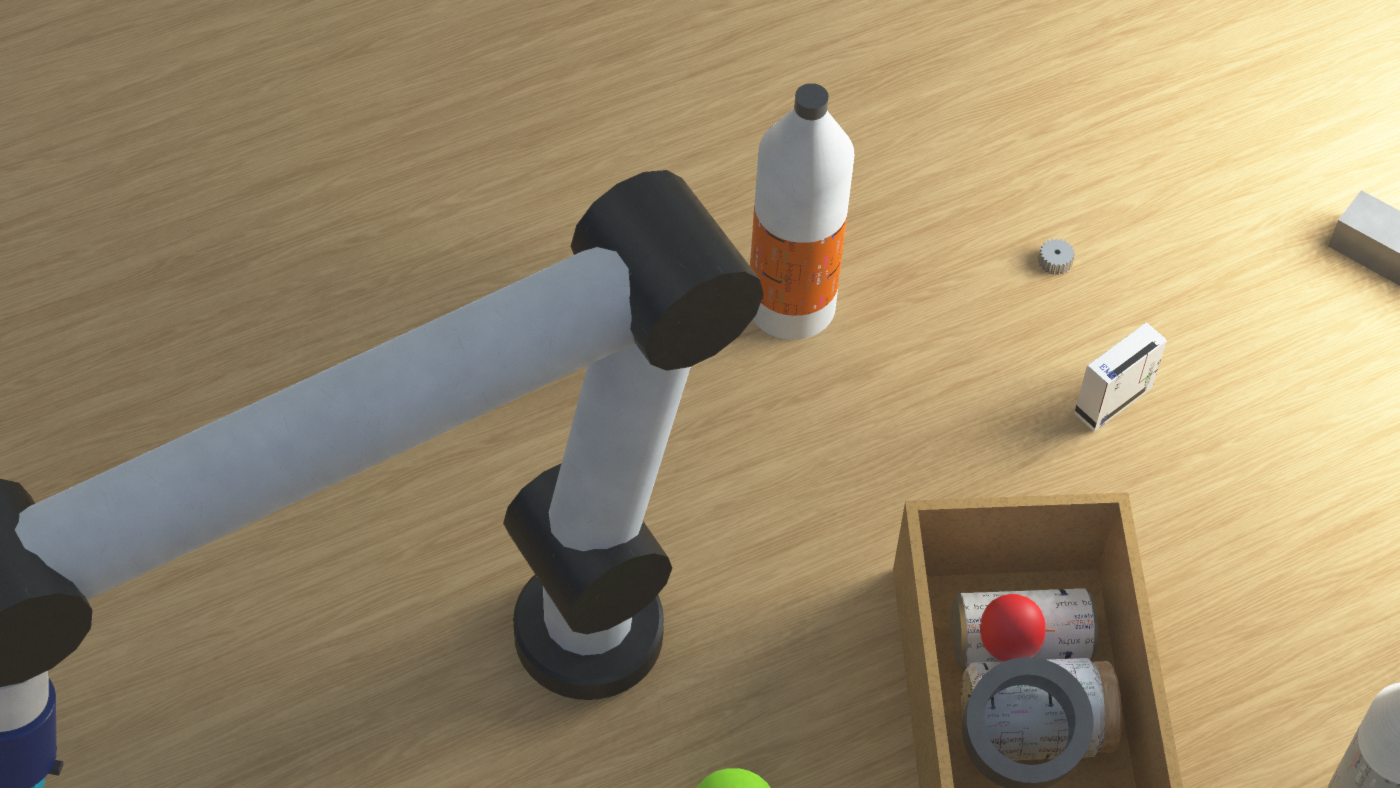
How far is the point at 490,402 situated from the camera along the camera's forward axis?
6.096 ft

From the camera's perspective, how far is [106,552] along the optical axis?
1.797 m

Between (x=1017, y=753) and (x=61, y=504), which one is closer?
(x=61, y=504)

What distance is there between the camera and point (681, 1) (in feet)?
8.976

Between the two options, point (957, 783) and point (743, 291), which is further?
point (957, 783)

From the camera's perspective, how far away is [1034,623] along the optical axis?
85.64 inches

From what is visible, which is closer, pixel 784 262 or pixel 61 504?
pixel 61 504

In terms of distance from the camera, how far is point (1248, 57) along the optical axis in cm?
271.4

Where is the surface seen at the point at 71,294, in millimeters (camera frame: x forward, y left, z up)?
(2491, 619, 98)

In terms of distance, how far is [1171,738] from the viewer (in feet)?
6.941

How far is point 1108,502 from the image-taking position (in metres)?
2.246

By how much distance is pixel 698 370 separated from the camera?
8.074 feet

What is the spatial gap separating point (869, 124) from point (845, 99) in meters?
0.042

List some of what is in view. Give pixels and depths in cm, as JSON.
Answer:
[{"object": "bottle", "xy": [801, 217], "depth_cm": 232.6}]

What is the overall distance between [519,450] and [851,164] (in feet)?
1.367

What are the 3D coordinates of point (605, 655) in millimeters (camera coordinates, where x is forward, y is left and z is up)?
(2241, 84, -232)

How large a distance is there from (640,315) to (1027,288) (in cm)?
77.3

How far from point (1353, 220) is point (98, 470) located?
49.37 inches
